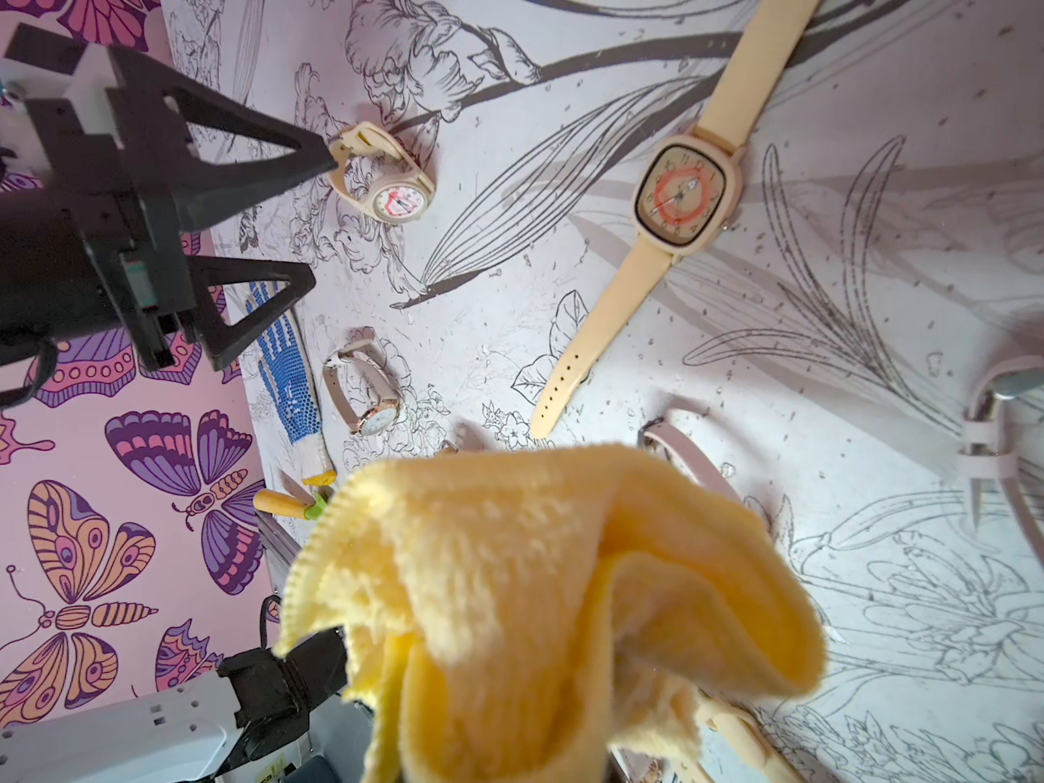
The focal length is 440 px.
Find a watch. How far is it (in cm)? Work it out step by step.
Position in the image: (688, 188)
Endpoints: (633, 198), (715, 238)
Size in pixels = √((715 - 633)² + (238 - 198)²) = 91 px
Physical size ≈ 3.3 cm
Depth = focal length × physical size / size in pixels = 440 × 3.3 / 91 = 16.0 cm
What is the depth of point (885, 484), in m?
0.14
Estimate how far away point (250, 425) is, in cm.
69.7
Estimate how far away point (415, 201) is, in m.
0.26
